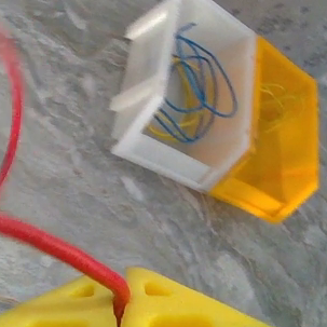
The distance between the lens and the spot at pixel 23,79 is 14.3 in.
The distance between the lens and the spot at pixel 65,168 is 14.9 in.
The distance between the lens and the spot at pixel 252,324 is 2.8 in.
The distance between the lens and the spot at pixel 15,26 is 14.5 in.
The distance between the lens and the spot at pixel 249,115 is 17.4 in.
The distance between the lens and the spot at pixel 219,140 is 17.6 in.
